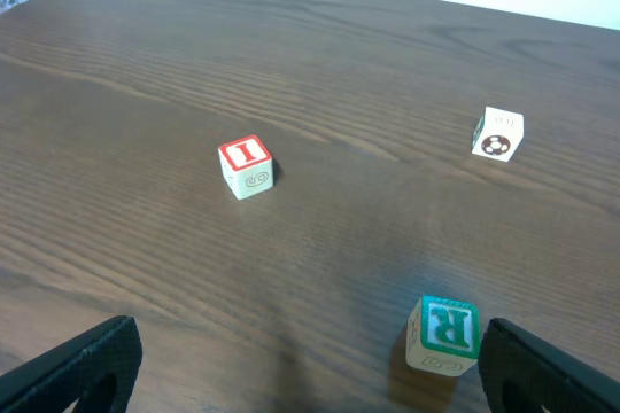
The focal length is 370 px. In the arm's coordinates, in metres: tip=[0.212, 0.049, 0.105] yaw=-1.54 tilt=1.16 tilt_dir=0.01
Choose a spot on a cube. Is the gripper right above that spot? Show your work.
Cube: at (500, 131)
Going straight down, the gripper lands: below the image
Offset right in the image ≈ 0.156 m
Offset up in the image ≈ 0.199 m
Image right, in the arm's axes = (cos(yaw), sin(yaw)) = (cos(-1.54), sin(-1.54)) = (0.031, -1.000)
Image up, in the arm's axes = (-sin(yaw), cos(yaw)) = (1.000, 0.031)
Move = offset right × image right + offset up × image up = 0.156 × (0.031, -1.000) + 0.199 × (1.000, 0.031) = (0.204, -0.150) m
New position = tip + move = (0.212, 0.049) + (0.204, -0.150) = (0.416, -0.101) m
Length of the move = √(0.204² + (-0.150)²) = 0.253 m
Lined up (within 0.02 m)? 0.253 ≥ 0.02, so no
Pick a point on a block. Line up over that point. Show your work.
Block: at (443, 334)
Going straight down, the gripper lands: below the image
Offset right in the image ≈ 0.073 m
Offset up in the image ≈ 0.036 m
Image right, in the arm's axes = (cos(yaw), sin(yaw)) = (cos(-1.54), sin(-1.54)) = (0.031, -1.000)
Image up, in the arm's axes = (-sin(yaw), cos(yaw)) = (1.000, 0.031)
Move = offset right × image right + offset up × image up = 0.073 × (0.031, -1.000) + 0.036 × (1.000, 0.031) = (0.038, -0.072) m
New position = tip + move = (0.212, 0.049) + (0.038, -0.072) = (0.250, -0.023) m
Length of the move = √(0.038² + (-0.072)²) = 0.081 m
Lined up already (within 0.02 m)? 0.081 ≥ 0.02, so no
